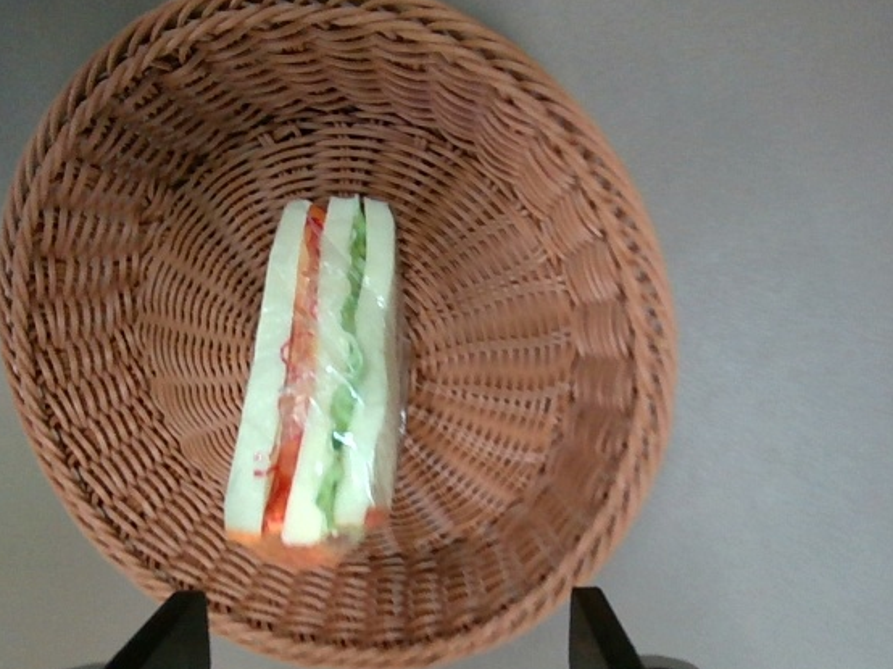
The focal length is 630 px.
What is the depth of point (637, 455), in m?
0.247
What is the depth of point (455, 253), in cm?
27.6
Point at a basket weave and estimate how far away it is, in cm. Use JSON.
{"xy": [229, 108], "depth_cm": 26.5}
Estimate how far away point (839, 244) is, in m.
0.260
